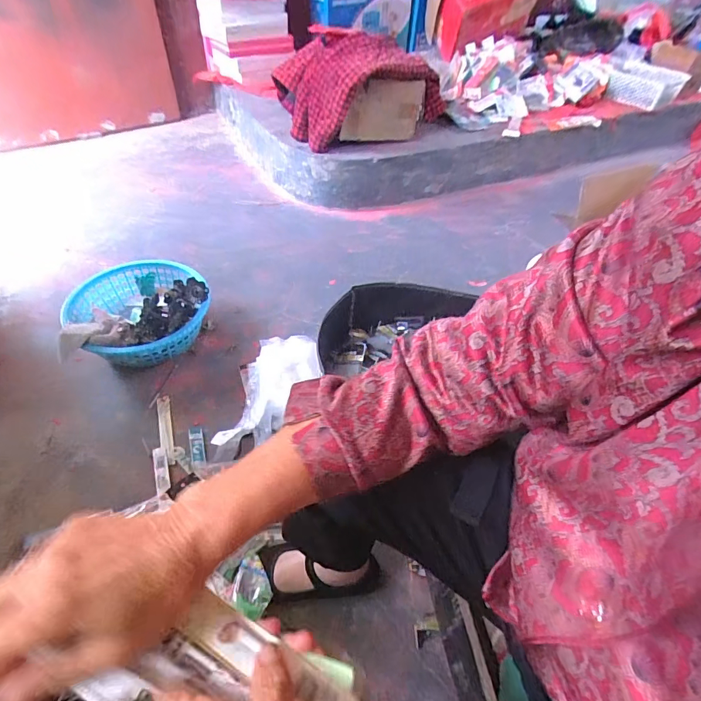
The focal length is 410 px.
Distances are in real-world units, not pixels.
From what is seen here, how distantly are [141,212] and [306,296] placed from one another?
767 millimetres

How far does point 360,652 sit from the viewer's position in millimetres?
598

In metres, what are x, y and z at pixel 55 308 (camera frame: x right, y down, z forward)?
(-0.823, -0.115, 1.110)

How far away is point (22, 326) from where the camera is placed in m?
1.066

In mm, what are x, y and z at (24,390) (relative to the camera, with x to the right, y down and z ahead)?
(-810, 99, 971)

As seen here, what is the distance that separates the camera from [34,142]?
174.5 centimetres

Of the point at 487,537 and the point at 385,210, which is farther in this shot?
the point at 385,210

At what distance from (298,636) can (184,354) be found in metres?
0.857

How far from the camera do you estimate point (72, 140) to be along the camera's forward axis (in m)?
1.854

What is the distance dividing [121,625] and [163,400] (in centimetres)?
76.5

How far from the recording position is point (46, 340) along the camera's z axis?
105.4 cm

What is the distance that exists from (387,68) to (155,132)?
47.30 inches

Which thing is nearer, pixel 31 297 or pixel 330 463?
pixel 330 463

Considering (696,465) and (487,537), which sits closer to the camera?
(696,465)

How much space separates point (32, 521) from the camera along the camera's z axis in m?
0.718

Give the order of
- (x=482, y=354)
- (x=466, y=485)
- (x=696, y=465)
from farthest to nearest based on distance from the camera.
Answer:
(x=466, y=485)
(x=482, y=354)
(x=696, y=465)

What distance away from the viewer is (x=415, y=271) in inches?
51.56

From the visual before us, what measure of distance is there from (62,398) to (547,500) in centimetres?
106.9

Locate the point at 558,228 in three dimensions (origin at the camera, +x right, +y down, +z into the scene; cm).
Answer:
(74.8, -43.7, 156.9)

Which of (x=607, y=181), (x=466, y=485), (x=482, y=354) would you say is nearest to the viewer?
(x=482, y=354)

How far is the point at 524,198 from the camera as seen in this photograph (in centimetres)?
169.6

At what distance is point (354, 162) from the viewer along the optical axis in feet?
4.727

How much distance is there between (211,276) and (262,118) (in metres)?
0.774
